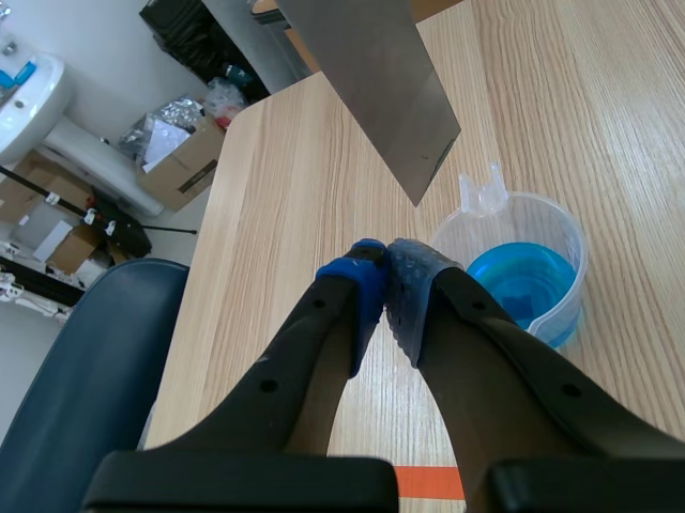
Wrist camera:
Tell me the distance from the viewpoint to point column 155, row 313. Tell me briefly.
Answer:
Point column 155, row 313 sits 53.4 cm from the camera.
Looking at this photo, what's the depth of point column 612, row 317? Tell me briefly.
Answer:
Point column 612, row 317 has a depth from the camera of 27.9 cm.
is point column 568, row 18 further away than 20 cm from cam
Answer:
yes
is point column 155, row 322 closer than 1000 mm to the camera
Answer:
yes
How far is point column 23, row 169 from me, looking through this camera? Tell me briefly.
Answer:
Looking through the camera, point column 23, row 169 is about 184.7 cm away.
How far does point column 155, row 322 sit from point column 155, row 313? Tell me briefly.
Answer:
From point column 155, row 313 to point column 155, row 322 it is 1.1 cm.
